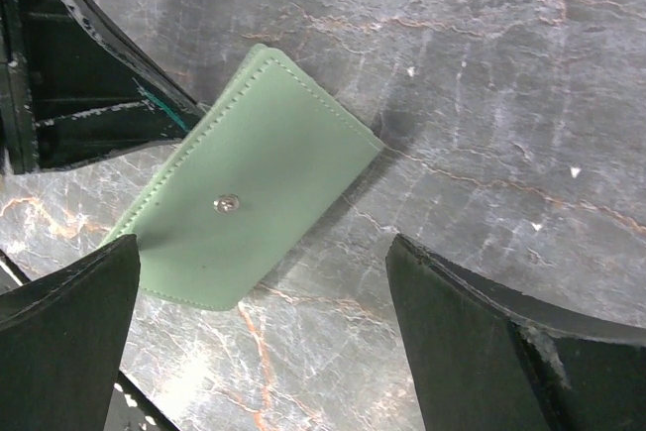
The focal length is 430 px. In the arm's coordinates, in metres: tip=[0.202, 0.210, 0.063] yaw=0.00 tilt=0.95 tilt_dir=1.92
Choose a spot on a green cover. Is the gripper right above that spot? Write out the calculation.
Green cover: at (279, 149)
Spot straight below the gripper: (298, 232)
Offset right in the image ≈ 0.004 m
Offset up in the image ≈ 0.033 m
Image right, in the arm's axes = (cos(yaw), sin(yaw)) = (cos(0.00), sin(0.00)) = (1.000, 0.000)
Image up, in the arm's axes = (-sin(yaw), cos(yaw)) = (0.000, 1.000)
Move = offset right × image right + offset up × image up = 0.004 × (1.000, 0.000) + 0.033 × (0.000, 1.000) = (0.004, 0.033) m
New position = tip + move = (0.202, 0.210) + (0.004, 0.033) = (0.206, 0.243) m
Distance to move = √(0.004² + 0.033²) = 0.033 m
Lined up (within 0.02 m)? 0.033 ≥ 0.02, so no
